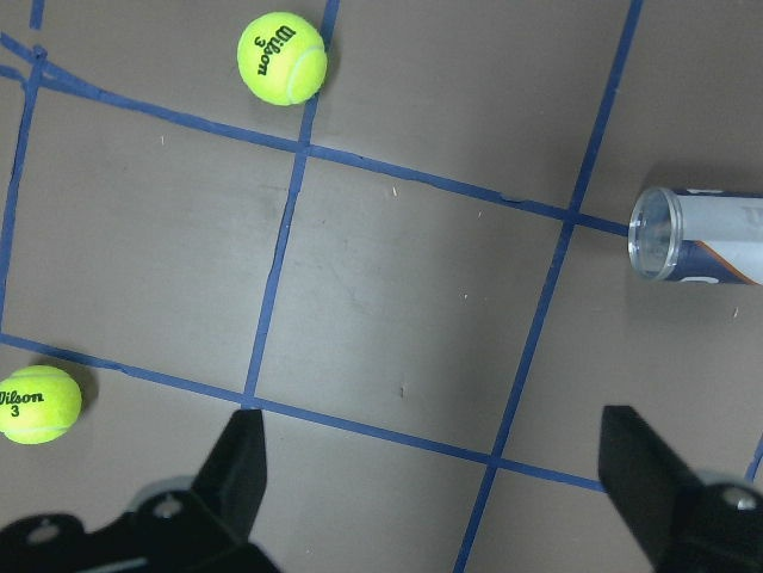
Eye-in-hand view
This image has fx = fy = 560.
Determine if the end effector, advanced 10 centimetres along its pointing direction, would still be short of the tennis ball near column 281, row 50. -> yes
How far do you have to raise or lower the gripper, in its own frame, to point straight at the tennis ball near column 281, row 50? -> 15.2 centimetres up
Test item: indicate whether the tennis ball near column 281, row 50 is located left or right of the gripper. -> left
